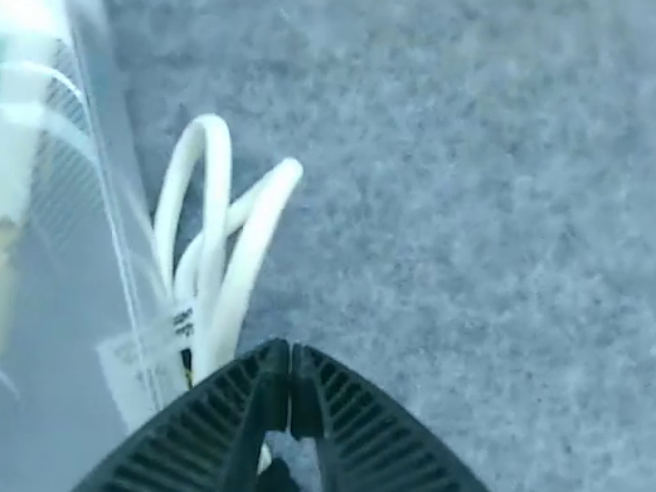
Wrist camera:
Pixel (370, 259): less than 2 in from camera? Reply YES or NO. NO
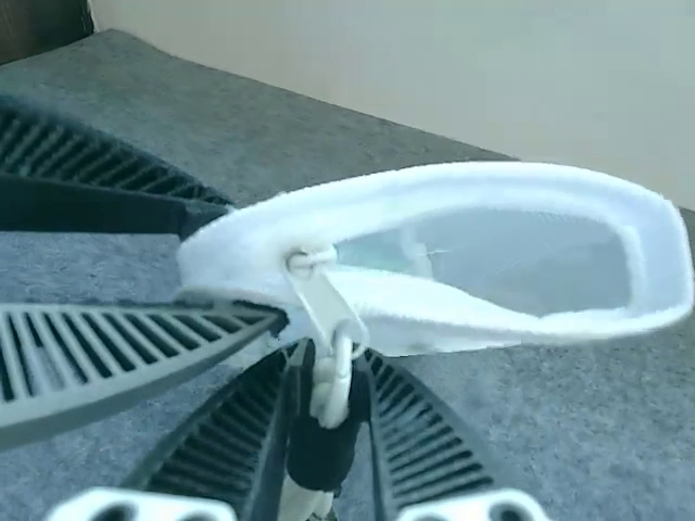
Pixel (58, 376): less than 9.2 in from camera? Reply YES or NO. YES
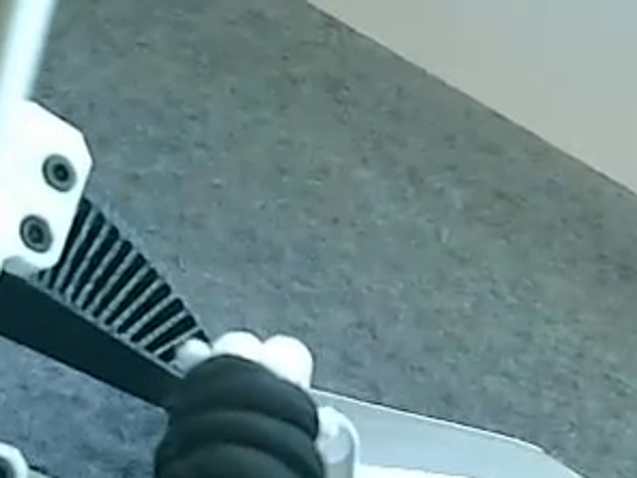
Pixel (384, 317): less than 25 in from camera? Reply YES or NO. YES
